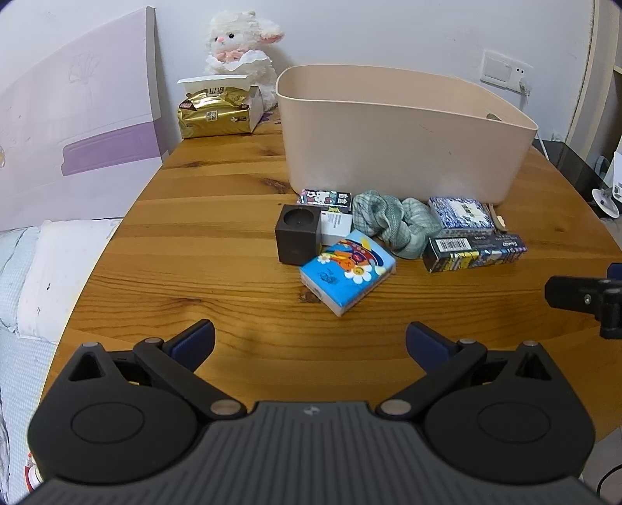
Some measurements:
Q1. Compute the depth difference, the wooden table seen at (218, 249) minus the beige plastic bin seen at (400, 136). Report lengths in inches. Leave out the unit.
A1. 1.4

